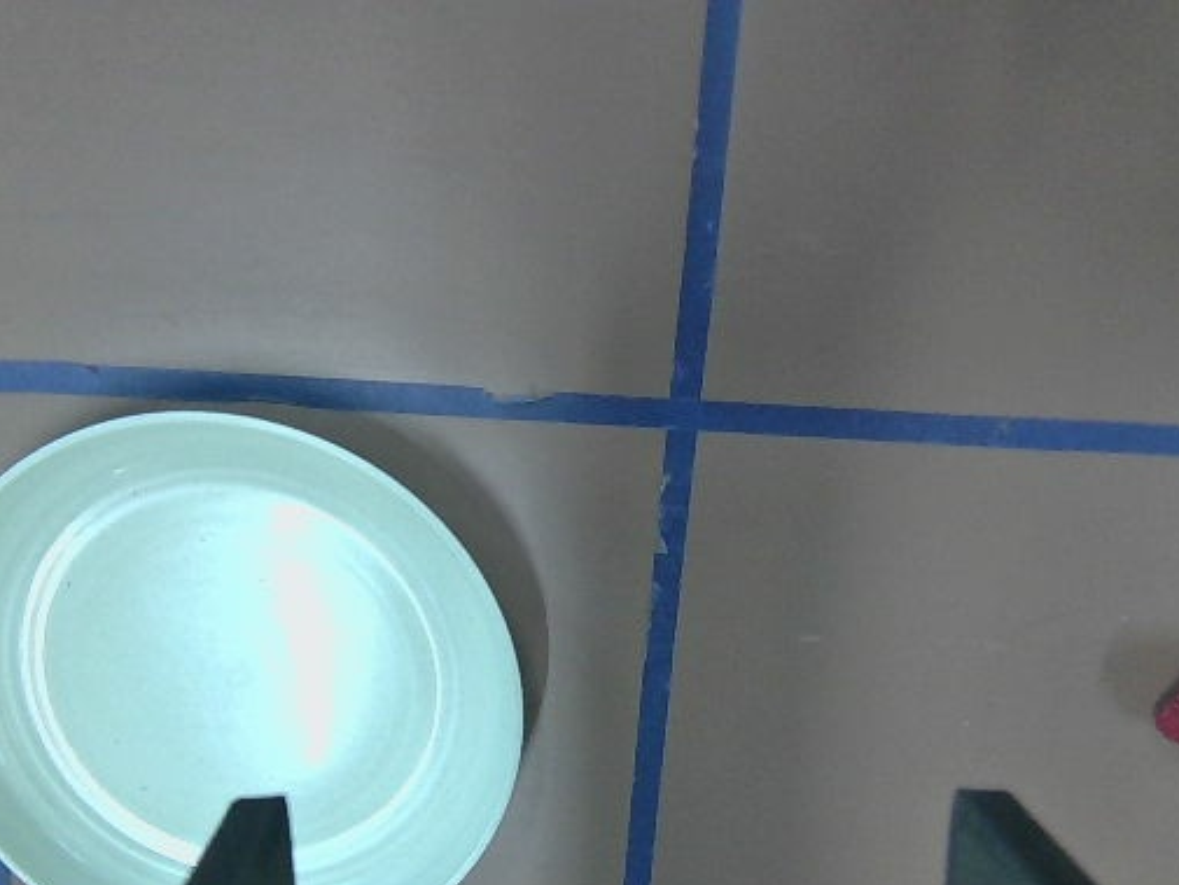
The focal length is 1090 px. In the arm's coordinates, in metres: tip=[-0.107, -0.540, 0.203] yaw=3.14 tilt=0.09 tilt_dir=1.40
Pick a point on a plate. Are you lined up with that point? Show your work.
Plate: pixel (190, 612)
Spot straight below the gripper: (596, 494)
Gap right in the picture ≈ -0.135 m
Gap up in the picture ≈ -0.038 m
Picture right, in the arm's axes = (cos(yaw), sin(yaw)) = (cos(3.14), sin(3.14)) = (-1.000, 0.002)
Picture up, in the arm's axes = (-sin(yaw), cos(yaw)) = (-0.002, -1.000)
Move = gap right × picture right + gap up × picture up = -0.135 × (-1.000, 0.002) + (-0.038) × (-0.002, -1.000) = (0.135, 0.038) m
Goal = tip + move = (-0.107, -0.540) + (0.135, 0.038) = (0.028, -0.502) m
Distance to move = √(0.135² + 0.038²) = 0.140 m
Lined up (within 0.02 m)? 0.140 ≥ 0.02, so no
